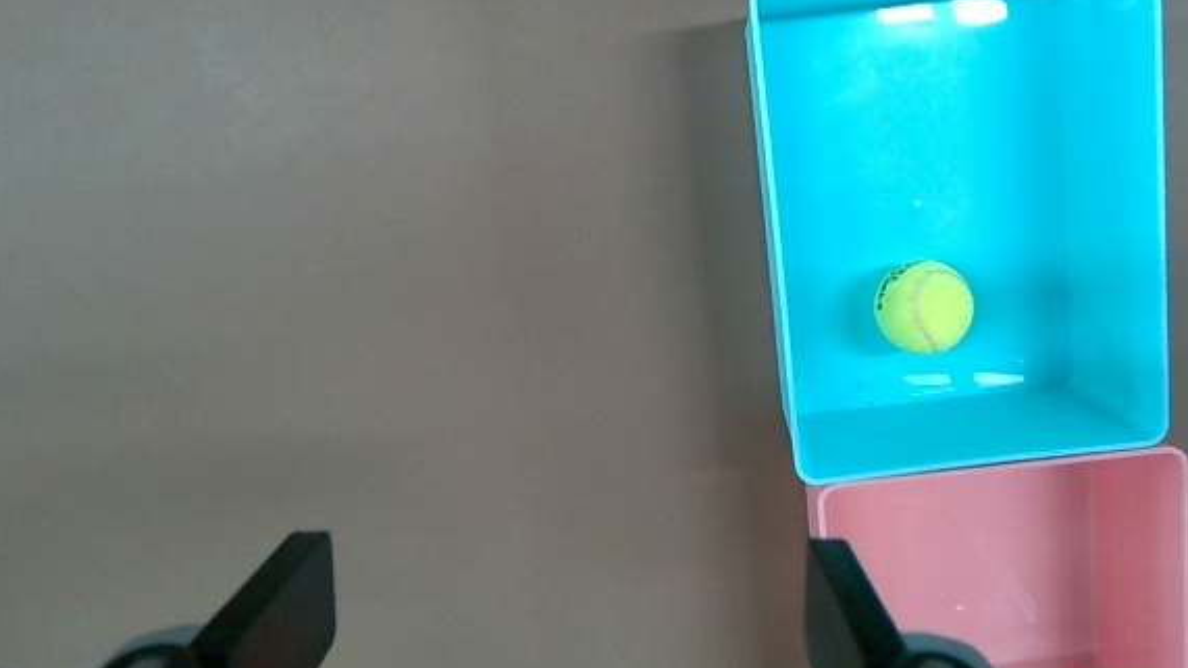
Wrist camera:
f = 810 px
Question: If the photo were mistakenly rotated 180 degrees and then flipped left-to-right, which side of centre would the tennis ball be on, right or left?
[A] right
[B] left
Answer: A

Question: Swinging the camera left or right would put the tennis ball farther from the centre of view. Which is it?
[A] left
[B] right
Answer: A

